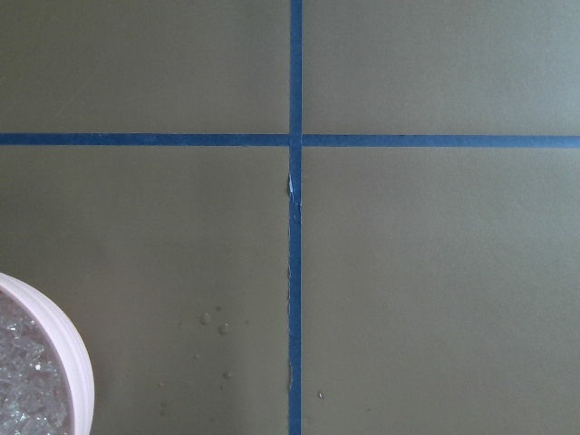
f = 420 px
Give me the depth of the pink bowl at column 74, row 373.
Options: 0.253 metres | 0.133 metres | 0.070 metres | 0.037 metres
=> 0.253 metres
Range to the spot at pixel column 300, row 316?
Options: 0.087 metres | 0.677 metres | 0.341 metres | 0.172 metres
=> 0.341 metres
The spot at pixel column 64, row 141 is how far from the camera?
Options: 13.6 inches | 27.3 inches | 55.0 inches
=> 13.6 inches
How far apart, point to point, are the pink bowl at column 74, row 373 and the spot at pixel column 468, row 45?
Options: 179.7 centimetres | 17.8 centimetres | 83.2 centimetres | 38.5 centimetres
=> 38.5 centimetres
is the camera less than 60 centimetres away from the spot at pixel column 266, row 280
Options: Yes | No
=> Yes
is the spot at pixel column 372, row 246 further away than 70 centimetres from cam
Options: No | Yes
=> No
